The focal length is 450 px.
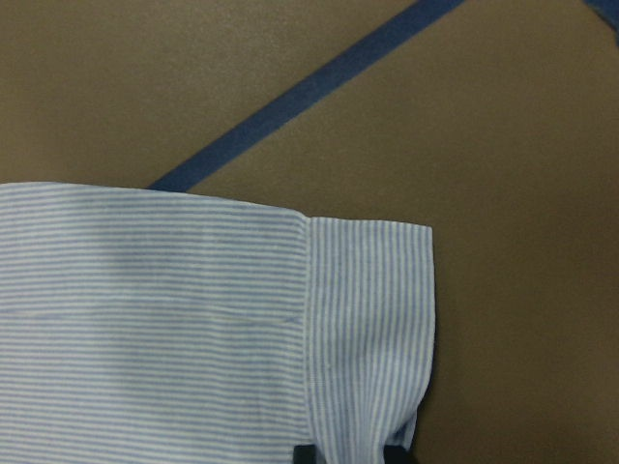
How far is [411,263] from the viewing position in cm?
15.6

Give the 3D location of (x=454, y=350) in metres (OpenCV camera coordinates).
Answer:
(0.050, 0.042, 0.156)

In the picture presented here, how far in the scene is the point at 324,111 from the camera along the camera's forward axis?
16.5 centimetres

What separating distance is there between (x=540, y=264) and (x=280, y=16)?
130 mm

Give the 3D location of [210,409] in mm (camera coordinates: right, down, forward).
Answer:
(-36, 65, 162)

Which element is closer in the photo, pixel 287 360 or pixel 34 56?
pixel 287 360

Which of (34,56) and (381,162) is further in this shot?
(34,56)

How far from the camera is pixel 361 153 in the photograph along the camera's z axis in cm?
16.3

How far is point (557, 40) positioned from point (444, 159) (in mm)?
56

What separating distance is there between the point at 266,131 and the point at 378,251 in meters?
0.061

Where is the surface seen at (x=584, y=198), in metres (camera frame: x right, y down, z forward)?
(0.093, -0.011, 0.151)

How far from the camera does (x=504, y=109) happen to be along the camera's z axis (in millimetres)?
156

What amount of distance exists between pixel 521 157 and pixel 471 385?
0.081 metres

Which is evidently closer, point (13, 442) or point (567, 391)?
point (567, 391)

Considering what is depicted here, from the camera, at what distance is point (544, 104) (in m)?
0.155

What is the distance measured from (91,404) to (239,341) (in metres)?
0.063

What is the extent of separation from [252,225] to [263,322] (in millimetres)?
35

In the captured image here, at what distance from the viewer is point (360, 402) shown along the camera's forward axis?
0.502ft

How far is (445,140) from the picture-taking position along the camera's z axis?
15.9cm

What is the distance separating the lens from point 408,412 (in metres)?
0.151

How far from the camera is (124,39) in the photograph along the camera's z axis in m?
0.178
